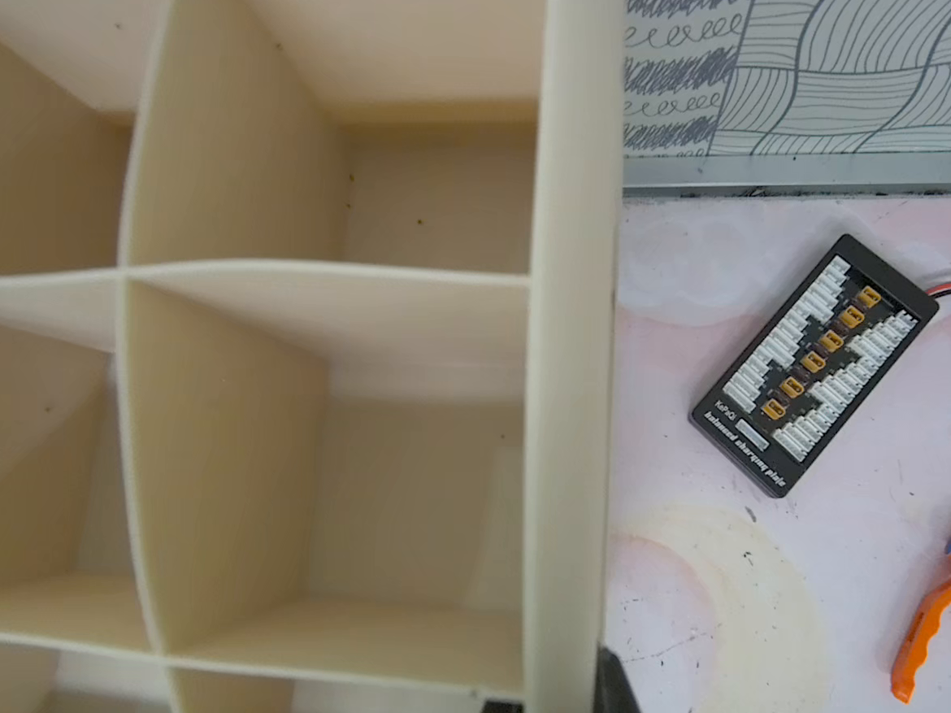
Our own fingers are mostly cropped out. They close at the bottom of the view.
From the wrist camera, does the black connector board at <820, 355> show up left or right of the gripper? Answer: I'm going with right.
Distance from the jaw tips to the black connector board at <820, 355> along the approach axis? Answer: The black connector board at <820, 355>: 0.233m.
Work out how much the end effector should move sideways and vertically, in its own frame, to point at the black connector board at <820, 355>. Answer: Go 0.157m to the right and 0.044m down.
